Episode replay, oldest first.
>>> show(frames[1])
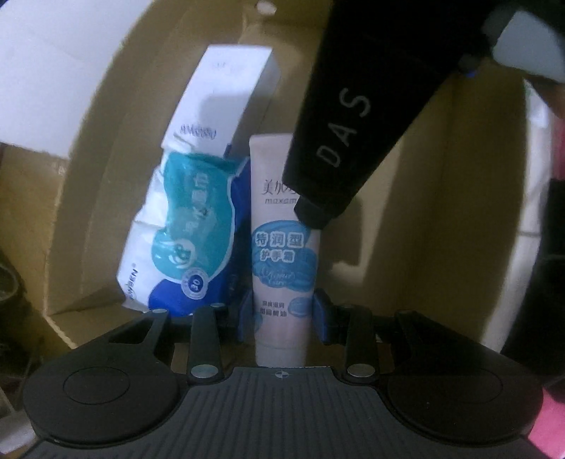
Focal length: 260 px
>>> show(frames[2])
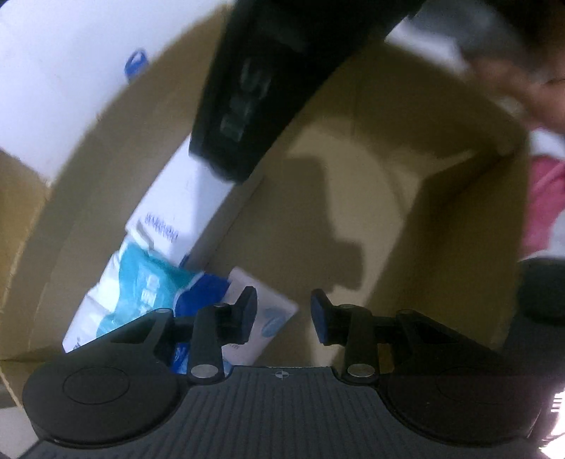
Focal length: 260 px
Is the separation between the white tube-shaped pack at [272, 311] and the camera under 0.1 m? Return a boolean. false
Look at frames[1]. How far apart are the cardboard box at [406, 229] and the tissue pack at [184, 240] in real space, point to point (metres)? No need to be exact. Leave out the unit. 0.14
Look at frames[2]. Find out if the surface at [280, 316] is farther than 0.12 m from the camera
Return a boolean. true
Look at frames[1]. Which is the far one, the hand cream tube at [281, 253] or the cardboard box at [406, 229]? cardboard box
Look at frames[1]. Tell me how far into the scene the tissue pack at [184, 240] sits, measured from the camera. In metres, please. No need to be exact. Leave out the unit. 0.15
